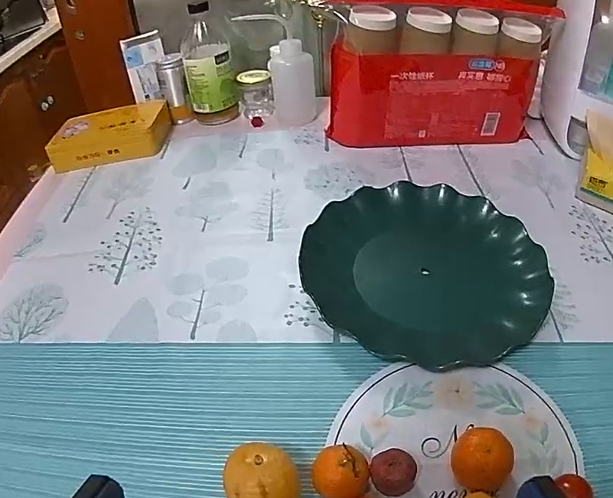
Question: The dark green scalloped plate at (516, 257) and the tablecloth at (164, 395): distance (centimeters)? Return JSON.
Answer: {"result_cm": 35.7}

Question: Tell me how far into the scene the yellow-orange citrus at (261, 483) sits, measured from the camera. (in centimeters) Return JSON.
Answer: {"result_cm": 25.8}

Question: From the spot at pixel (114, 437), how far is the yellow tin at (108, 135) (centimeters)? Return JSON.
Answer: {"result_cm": 46.3}

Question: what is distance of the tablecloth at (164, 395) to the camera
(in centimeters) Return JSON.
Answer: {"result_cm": 36.4}

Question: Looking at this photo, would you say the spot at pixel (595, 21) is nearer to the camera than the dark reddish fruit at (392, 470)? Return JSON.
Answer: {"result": false}

